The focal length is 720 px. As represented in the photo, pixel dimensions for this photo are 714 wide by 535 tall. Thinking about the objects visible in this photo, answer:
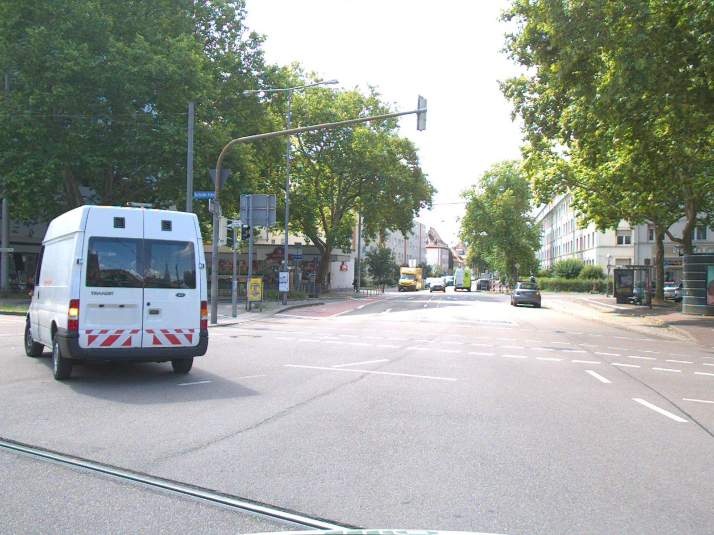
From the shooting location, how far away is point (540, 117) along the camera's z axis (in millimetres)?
34515

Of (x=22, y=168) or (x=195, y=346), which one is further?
(x=22, y=168)

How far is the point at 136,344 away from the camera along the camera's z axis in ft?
30.2

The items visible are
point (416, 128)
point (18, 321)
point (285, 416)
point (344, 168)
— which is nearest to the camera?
point (285, 416)

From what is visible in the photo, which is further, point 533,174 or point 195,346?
point 533,174

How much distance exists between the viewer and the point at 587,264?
7541 centimetres

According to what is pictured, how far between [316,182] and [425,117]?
148 feet

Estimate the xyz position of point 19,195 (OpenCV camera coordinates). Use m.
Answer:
(-17.15, -3.46, 36.27)

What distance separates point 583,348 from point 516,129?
2022 cm

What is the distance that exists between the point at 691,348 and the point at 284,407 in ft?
41.6

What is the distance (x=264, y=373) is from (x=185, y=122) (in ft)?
102

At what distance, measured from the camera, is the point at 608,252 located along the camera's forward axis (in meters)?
65.9

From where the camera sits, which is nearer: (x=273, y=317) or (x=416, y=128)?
(x=416, y=128)

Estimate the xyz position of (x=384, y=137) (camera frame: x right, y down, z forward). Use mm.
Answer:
(2327, -10355, 60461)

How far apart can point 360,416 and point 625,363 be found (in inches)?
281

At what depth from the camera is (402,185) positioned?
59441mm

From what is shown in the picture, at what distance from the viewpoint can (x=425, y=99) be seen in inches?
755

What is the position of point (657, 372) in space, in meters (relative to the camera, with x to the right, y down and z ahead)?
(4.92, 1.63, 11.91)

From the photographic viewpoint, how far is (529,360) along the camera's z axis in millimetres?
12967

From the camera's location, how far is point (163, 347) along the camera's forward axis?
31.2 feet

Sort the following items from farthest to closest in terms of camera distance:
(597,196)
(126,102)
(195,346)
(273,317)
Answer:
(597,196) → (126,102) → (273,317) → (195,346)

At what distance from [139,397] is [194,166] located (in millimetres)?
28664

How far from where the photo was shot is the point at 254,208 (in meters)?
28.8
